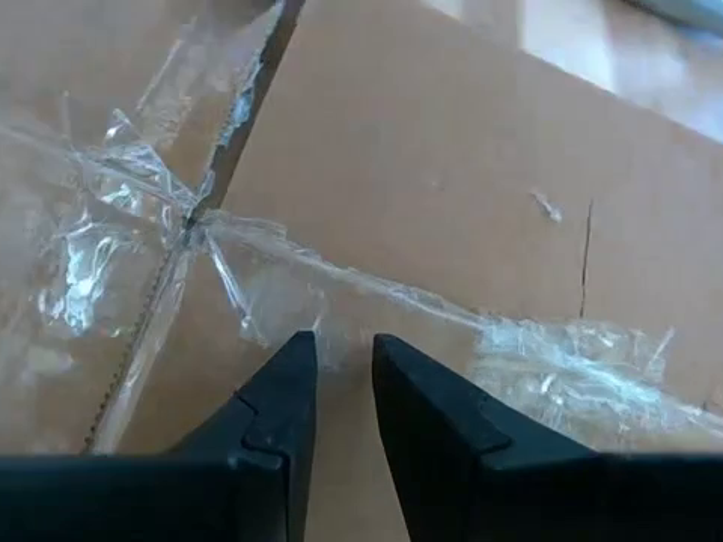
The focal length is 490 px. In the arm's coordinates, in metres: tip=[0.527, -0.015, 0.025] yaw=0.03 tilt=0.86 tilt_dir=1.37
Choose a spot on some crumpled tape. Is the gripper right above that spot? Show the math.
Crumpled tape: at (119, 256)
Going straight down, the gripper lands at: (333, 374)
Gap right in the picture ≈ -0.054 m
Gap up in the picture ≈ 0.025 m
Picture right, in the arm's axes = (cos(yaw), sin(yaw)) = (cos(0.03), sin(0.03)) = (1.000, 0.030)
Picture up, in the arm's axes = (-sin(yaw), cos(yaw)) = (-0.030, 1.000)
Move = gap right × picture right + gap up × picture up = -0.054 × (1.000, 0.030) + 0.025 × (-0.030, 1.000) = (-0.055, 0.023) m
Target = tip + move = (0.527, -0.015) + (-0.055, 0.023) = (0.472, 0.008) m
Distance to move = √((-0.055)² + 0.023²) = 0.060 m
Lined up (within 0.02 m)? 0.060 ≥ 0.02, so no
